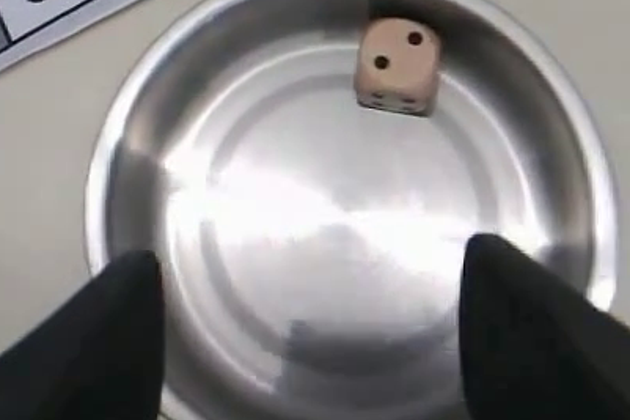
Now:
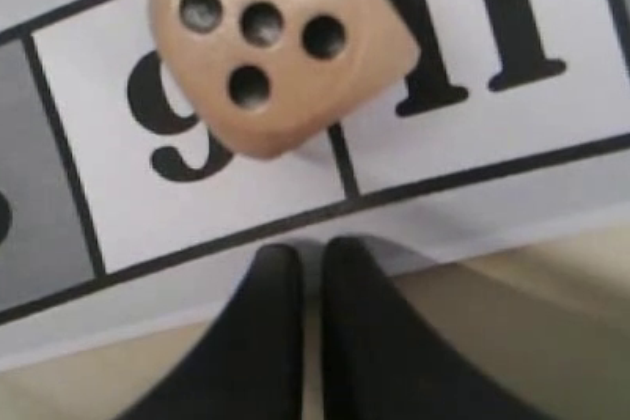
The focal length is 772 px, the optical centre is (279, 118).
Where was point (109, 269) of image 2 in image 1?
[13, 39]
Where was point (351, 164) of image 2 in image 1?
out of view
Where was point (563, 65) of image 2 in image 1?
out of view
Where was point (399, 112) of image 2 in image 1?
out of view
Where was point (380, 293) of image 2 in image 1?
on the gripper
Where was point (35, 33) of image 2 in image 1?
out of view
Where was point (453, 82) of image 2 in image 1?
out of view
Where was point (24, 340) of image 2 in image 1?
out of view
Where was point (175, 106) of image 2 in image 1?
out of view
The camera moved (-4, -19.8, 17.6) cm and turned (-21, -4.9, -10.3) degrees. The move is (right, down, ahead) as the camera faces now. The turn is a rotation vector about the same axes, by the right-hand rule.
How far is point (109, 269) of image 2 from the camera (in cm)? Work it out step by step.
Same point in image 1: (13, 39)
Lens distortion: small
Corrected for the turn = (13, 39) rotated by (21, 4.9, 10.3) degrees = (104, -313)
Shift in y = -313 − 269 = -582 px
Pixels from centre = -313 − 118 = -431 px
Depth = (focal length × move down − pixels from centre × move ahead) ÷ shift = (772 × (-19.8) − (-431) × 17.6) ÷ (-582) = (-15285.6 − (-7585.6)) ÷ (-582) = -7700 ÷ (-582) = 13.2 cm
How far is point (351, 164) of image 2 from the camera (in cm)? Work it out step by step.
Same point in image 1: out of view, so can't triangulate
Estimated depth ≈ 12.6 cm
